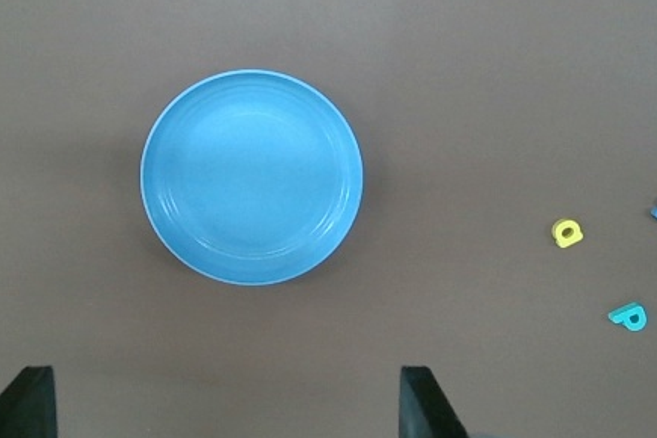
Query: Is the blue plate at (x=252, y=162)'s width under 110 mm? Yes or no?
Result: No
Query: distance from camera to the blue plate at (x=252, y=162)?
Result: 537 mm
